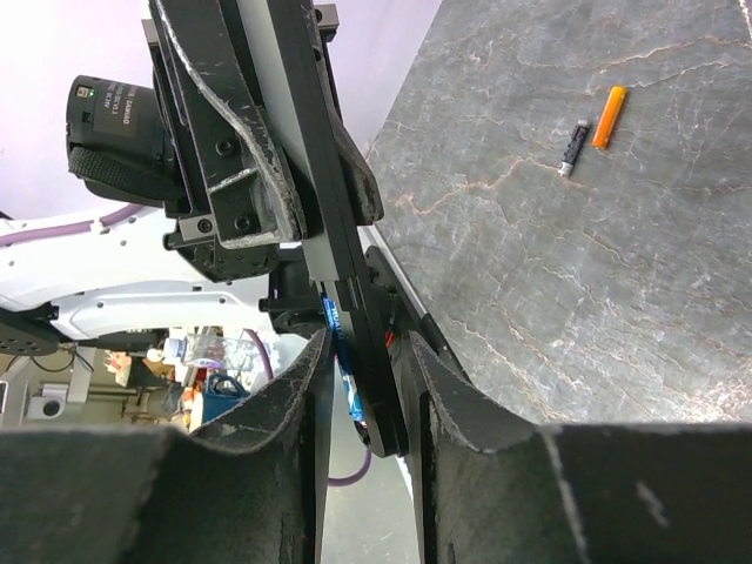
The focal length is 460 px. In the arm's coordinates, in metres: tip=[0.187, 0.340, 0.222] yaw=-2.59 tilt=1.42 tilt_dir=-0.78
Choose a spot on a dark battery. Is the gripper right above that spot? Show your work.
Dark battery: at (573, 146)
Where the gripper would land: (688, 392)
Offset right in the picture ≈ -0.028 m
Offset up in the picture ≈ 0.189 m
Picture right, in the arm's axes = (cos(yaw), sin(yaw)) = (cos(-2.59), sin(-2.59)) = (-0.852, -0.524)
Picture up, in the arm's axes = (-sin(yaw), cos(yaw)) = (0.524, -0.852)
Move = offset right · picture right + offset up · picture up = -0.028 · (-0.852, -0.524) + 0.189 · (0.524, -0.852) = (0.123, -0.146) m
Goal = tip + move = (0.187, 0.340) + (0.123, -0.146) = (0.310, 0.194) m
Distance to move = √(0.123² + (-0.146)²) = 0.191 m
Lined up (within 0.02 m)? 0.191 ≥ 0.02, so no
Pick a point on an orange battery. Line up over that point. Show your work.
Orange battery: at (608, 116)
Where the gripper would land: (688, 392)
Offset right in the picture ≈ 0.003 m
Offset up in the picture ≈ 0.192 m
Picture right, in the arm's axes = (cos(yaw), sin(yaw)) = (cos(-2.59), sin(-2.59)) = (-0.852, -0.524)
Picture up, in the arm's axes = (-sin(yaw), cos(yaw)) = (0.524, -0.852)
Move = offset right · picture right + offset up · picture up = 0.003 · (-0.852, -0.524) + 0.192 · (0.524, -0.852) = (0.098, -0.165) m
Goal = tip + move = (0.187, 0.340) + (0.098, -0.165) = (0.285, 0.175) m
Distance to move = √(0.098² + (-0.165)²) = 0.192 m
Lined up before the move (within 0.02 m)? 0.192 ≥ 0.02, so no
